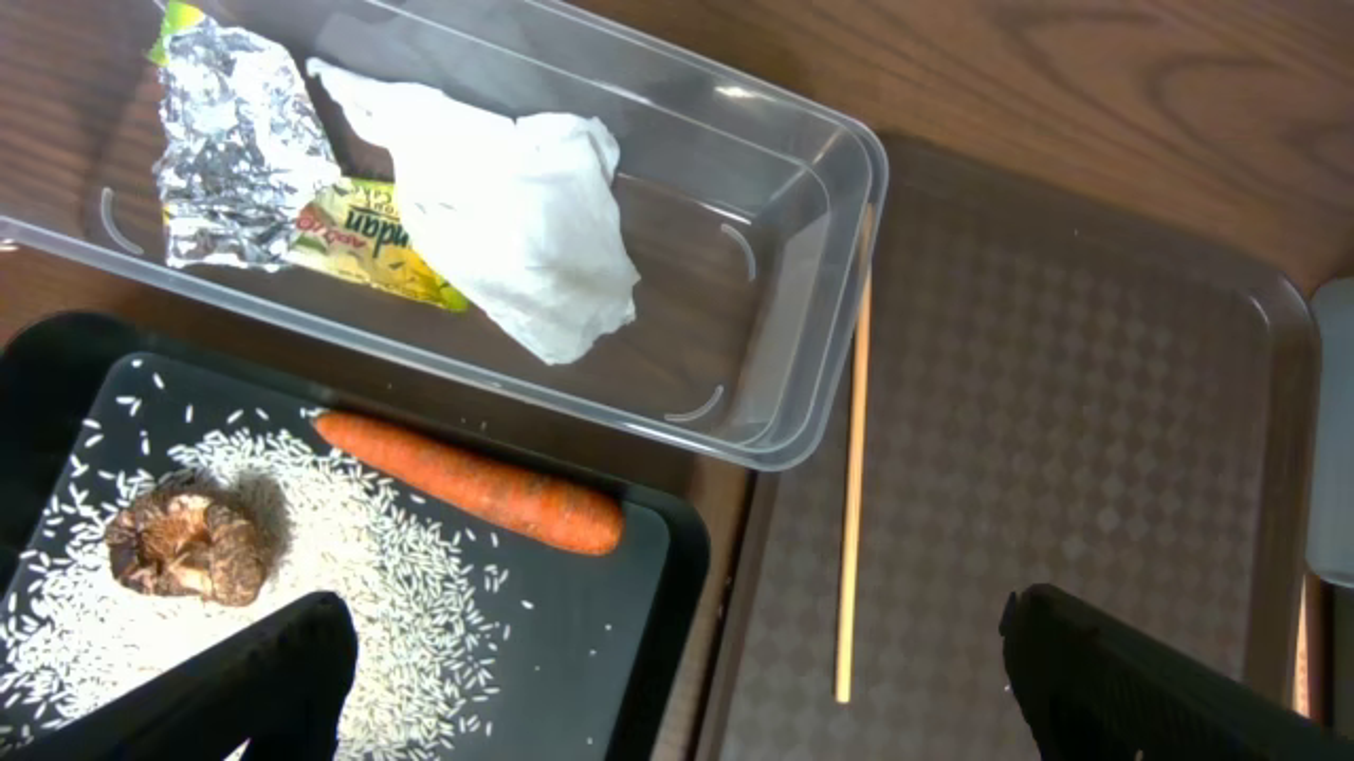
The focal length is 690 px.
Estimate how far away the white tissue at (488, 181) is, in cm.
29.6
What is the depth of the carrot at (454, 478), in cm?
28.7
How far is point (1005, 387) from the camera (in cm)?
35.6
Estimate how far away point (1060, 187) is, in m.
0.373
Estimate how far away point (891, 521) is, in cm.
33.6
